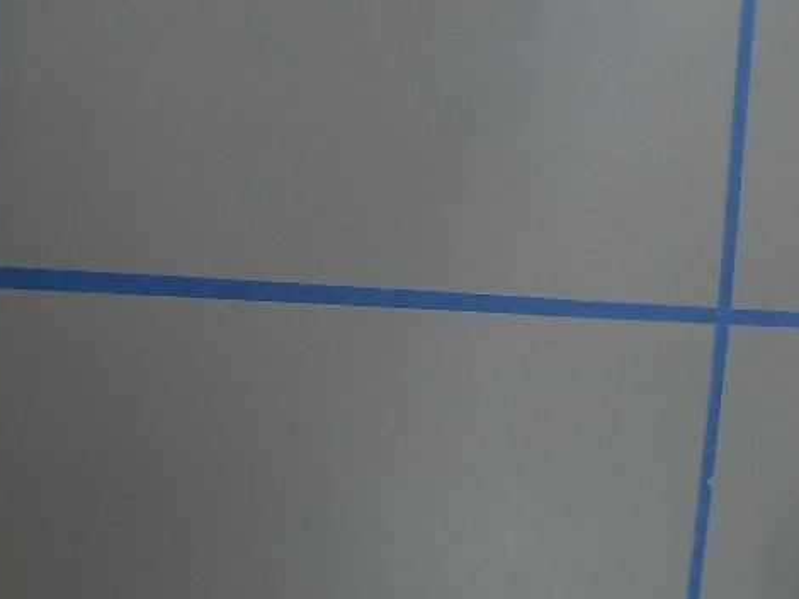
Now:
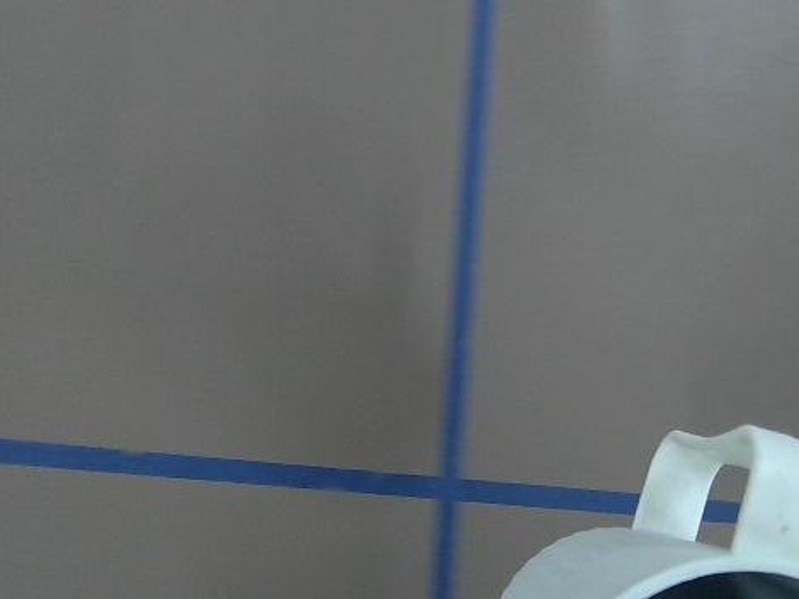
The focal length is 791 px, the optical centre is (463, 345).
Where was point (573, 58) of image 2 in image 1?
out of view
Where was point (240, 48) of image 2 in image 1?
out of view
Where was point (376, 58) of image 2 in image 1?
out of view
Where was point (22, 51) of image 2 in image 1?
out of view
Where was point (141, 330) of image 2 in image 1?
out of view
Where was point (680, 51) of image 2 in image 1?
out of view
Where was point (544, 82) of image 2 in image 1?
out of view
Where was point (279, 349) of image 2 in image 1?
out of view
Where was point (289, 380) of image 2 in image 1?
out of view
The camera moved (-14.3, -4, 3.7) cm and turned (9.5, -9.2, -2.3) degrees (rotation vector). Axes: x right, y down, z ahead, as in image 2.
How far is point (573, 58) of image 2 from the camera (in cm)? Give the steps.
In image 1: out of view, so can't triangulate
Depth ≈ 37.0 cm
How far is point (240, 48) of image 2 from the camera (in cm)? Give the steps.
In image 1: out of view, so can't triangulate
Depth ≈ 34.6 cm
